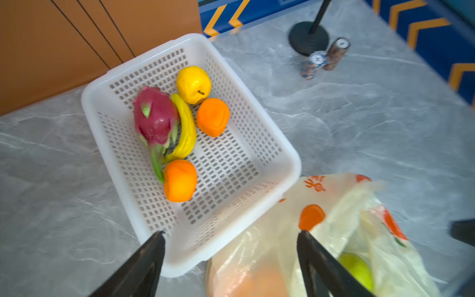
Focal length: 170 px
<question>After going 0.4 meters forward, am I still short of the white basket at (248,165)? (yes/no)</question>
<answer>no</answer>
<question>How far forward, along the gripper's axis, is the bag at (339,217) from the tips of the jaws?</question>
<answer>0.075 meters</answer>
<question>What left-right shift would put the TCP in line with the bag?</question>
<answer>right 0.126 meters</answer>
<question>What's the distance from the claw tips to the banana?</question>
<answer>0.275 meters</answer>
<question>left/right distance from the fingertips to the green fruit</question>
<answer>right 0.198 meters</answer>
<question>Going 0.13 meters along the direction the fingers point: short of the green fruit still? (yes/no)</question>
<answer>no</answer>
<question>How much approach distance remains between the fingertips and the orange at (180,176)?</question>
<answer>0.179 meters</answer>
